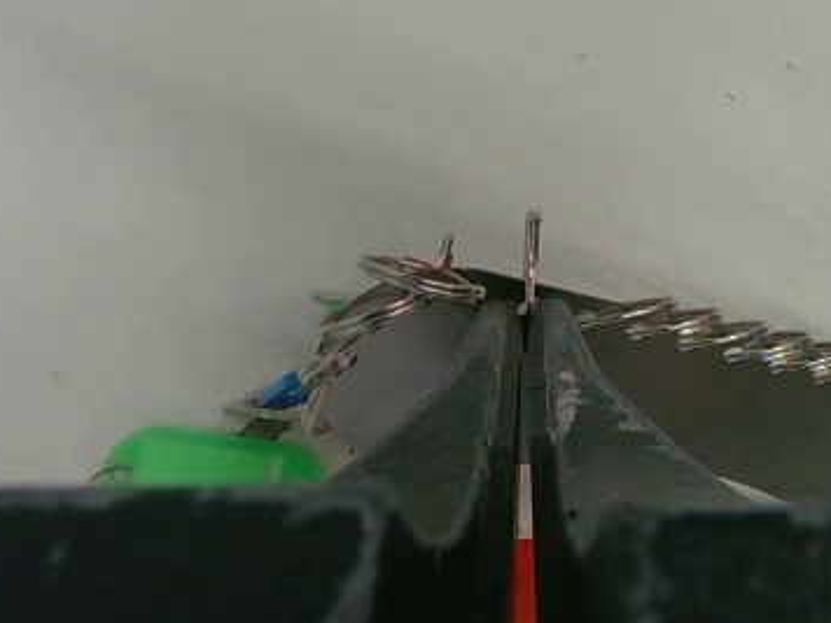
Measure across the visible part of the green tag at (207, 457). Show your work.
Physical size ≈ 4.6 cm
Opposite edges: (108, 457), (313, 457)
Size in the image = 313 - 108 = 205 px
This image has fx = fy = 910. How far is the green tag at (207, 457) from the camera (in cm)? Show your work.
Depth = focal length * physical size / size in the image = 910 * 4.6 / 205 = 20.4 cm
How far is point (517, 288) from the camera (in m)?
0.227
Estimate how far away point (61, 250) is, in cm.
22.1
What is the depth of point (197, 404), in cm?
21.4
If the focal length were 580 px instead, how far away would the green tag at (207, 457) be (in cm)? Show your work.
Depth = focal length * physical size / size in the image = 580 * 4.6 / 205 = 13.0 cm
